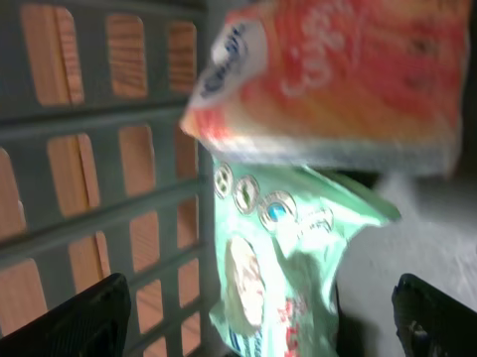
does the green packet sit more than 1 cm away from the gripper's straight-ahead line? True or false? true
Hey, can you tell whether the bag located at (328, 90) is left or right of the gripper in this picture? right
